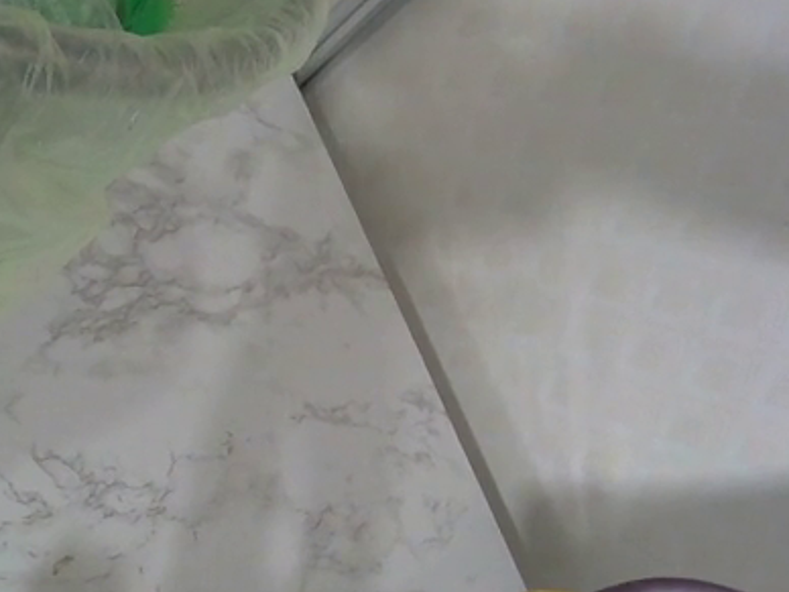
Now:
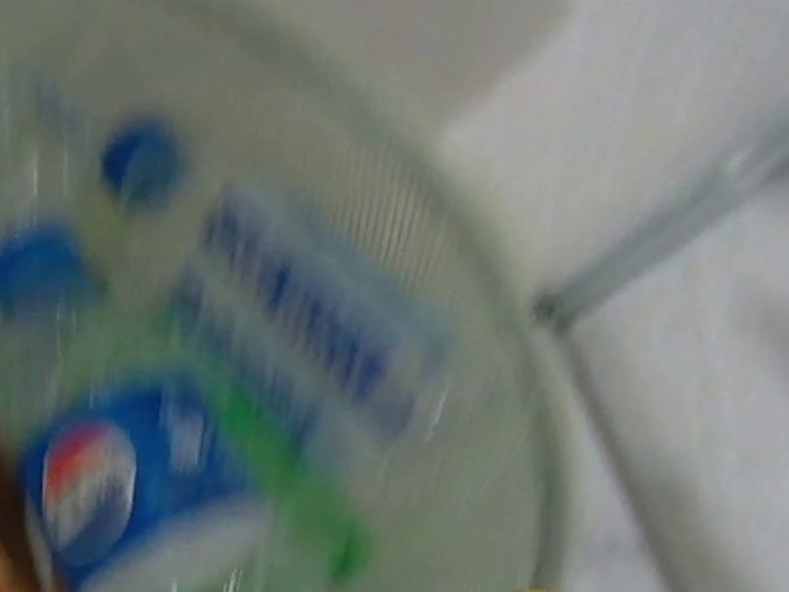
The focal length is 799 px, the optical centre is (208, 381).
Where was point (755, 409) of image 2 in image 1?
[470, 141]
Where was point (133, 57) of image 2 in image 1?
out of view
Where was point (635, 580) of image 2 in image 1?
[375, 299]
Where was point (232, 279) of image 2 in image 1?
out of view
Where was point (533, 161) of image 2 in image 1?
out of view
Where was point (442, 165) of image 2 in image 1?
out of view
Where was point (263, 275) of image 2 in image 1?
out of view
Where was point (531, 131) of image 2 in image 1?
out of view
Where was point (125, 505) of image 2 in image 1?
out of view
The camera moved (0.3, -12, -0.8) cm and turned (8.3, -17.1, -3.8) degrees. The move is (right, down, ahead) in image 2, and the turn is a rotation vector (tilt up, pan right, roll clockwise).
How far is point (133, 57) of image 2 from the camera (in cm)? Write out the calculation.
Same point in image 1: out of view, so can't triangulate
Depth ≈ 27.7 cm
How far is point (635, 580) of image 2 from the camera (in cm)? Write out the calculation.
Same point in image 1: (375, 299)
Lens distortion: small
Without the rotation = (375, 299) rotated by (-8.3, 17.1, 3.8) degrees = (650, 434)
Shift in y = 434 - 580 = -146 px
Pixels from centre = 434 - 381 = 53 px
Depth = (focal length · move down - pixels from centre · move ahead) / shift = (799 · (-12) - 53 · (-0.8)) / (-146) = (-9588 - (-42.4)) / (-146) = -9545.6 / (-146) = 65.4 cm
